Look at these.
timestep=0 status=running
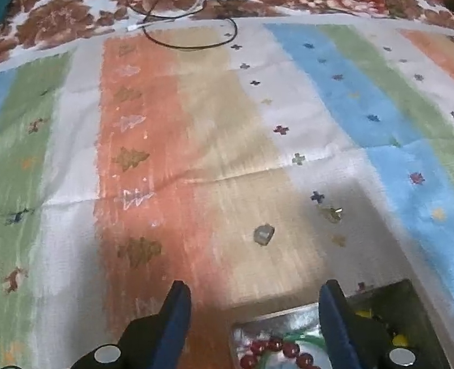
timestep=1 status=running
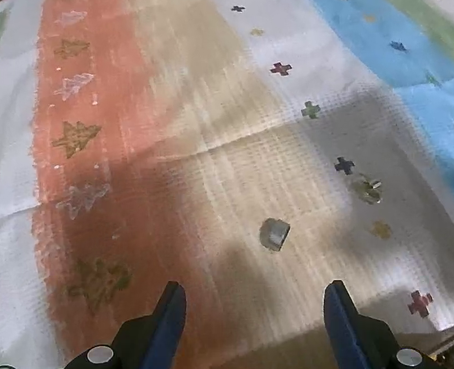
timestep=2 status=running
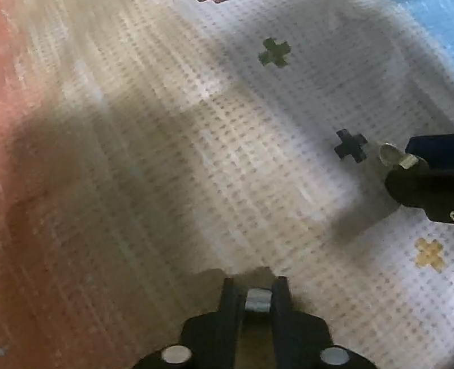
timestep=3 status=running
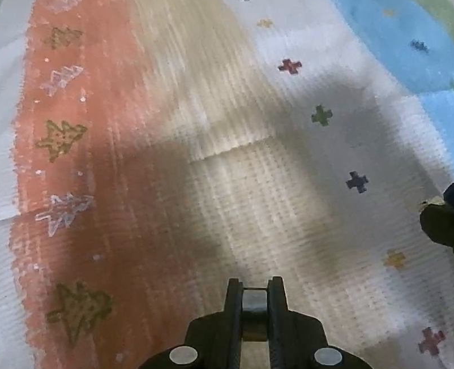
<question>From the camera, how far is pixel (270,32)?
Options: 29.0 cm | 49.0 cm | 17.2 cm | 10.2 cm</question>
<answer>29.0 cm</answer>
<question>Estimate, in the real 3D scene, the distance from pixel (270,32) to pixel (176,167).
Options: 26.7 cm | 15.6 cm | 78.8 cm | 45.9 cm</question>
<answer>15.6 cm</answer>
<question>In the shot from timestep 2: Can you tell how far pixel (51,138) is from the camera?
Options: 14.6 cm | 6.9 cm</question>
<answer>14.6 cm</answer>
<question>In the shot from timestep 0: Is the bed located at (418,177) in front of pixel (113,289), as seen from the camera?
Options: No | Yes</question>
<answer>No</answer>
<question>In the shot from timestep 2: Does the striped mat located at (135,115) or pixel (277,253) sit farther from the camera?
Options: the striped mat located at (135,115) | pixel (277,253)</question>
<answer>the striped mat located at (135,115)</answer>
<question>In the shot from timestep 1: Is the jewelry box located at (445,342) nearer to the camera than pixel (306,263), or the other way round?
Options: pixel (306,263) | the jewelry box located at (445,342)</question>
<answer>the jewelry box located at (445,342)</answer>
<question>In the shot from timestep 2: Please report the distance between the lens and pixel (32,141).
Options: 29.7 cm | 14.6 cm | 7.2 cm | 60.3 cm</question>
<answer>14.6 cm</answer>
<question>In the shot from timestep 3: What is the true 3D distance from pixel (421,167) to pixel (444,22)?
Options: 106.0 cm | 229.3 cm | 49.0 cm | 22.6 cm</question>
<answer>22.6 cm</answer>
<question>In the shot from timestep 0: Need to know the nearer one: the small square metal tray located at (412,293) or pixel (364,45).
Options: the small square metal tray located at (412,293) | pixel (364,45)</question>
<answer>the small square metal tray located at (412,293)</answer>
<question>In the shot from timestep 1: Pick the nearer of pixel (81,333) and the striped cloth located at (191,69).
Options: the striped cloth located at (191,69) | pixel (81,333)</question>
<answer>pixel (81,333)</answer>
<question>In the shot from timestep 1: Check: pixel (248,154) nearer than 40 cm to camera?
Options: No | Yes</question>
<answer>Yes</answer>
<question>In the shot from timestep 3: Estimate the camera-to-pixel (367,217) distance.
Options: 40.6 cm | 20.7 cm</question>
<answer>20.7 cm</answer>
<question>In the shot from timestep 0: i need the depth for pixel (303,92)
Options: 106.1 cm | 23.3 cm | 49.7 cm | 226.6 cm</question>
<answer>49.7 cm</answer>
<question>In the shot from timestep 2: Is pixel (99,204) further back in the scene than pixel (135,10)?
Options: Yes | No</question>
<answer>No</answer>
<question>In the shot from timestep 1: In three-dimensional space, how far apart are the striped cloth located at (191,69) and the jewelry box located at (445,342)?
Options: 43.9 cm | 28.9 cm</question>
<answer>28.9 cm</answer>
